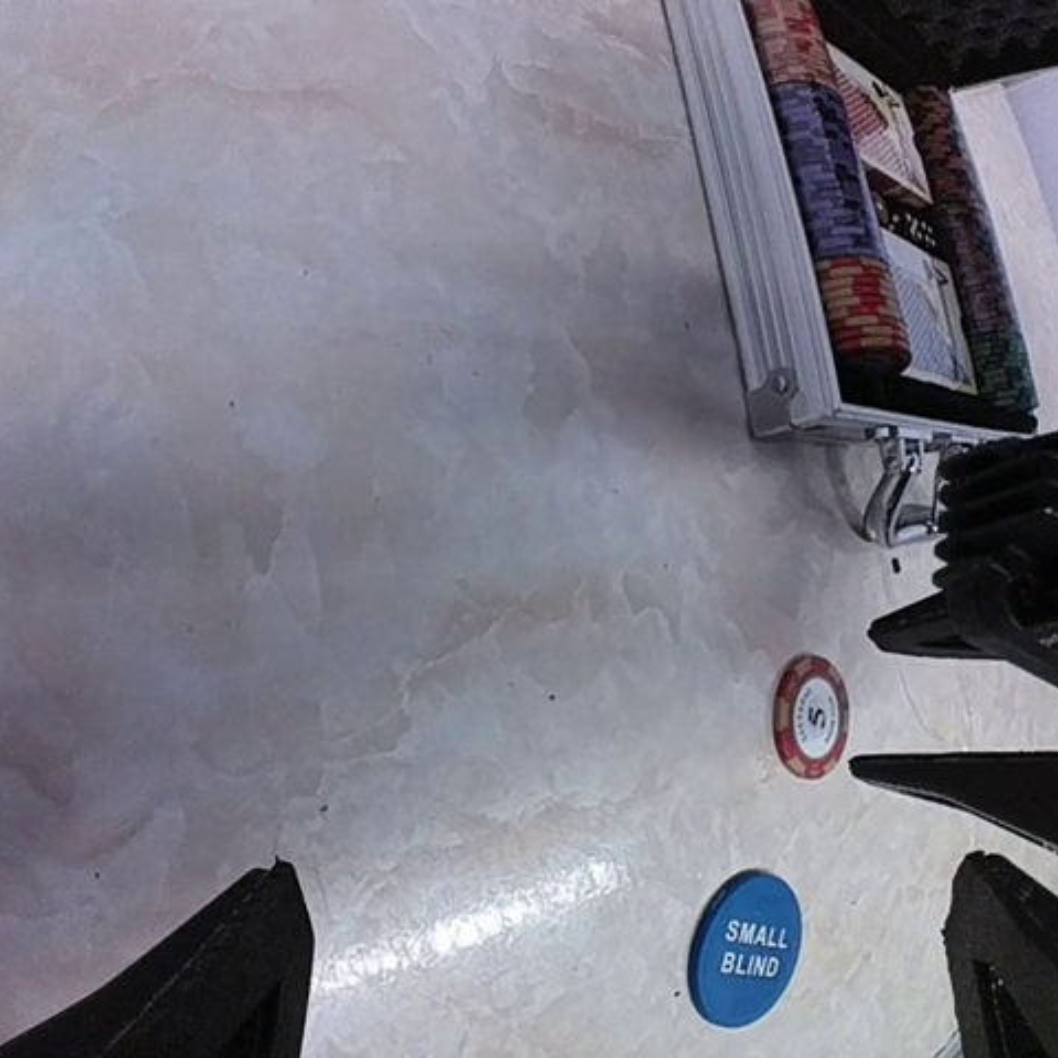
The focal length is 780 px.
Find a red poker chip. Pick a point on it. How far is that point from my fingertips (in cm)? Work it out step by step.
Where the fingertips would meet: pixel (625, 916), depth ≈ 9.4 cm
Red poker chip: pixel (812, 695), depth ≈ 24.1 cm
Ahead = object depth - fingertip depth = 24.1 - 9.4 = 14.7 cm
Right of the fingertips ≈ 6.2 cm
Down from the fingertips ≈ 0.2 cm
Straight-line distance = sqrt(ahead^2 + right^2 + down^2) = sqrt(14.7^2 + 6.2^2 + 0.2^2) = 16.0 cm
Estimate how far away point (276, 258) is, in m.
0.146
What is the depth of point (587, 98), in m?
0.216
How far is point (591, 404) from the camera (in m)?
0.199
